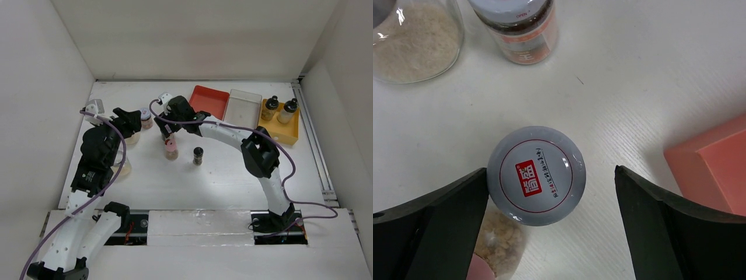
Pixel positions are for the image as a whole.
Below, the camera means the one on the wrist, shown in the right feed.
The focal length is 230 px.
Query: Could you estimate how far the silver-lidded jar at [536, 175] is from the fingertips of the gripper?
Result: roughly 0.6in
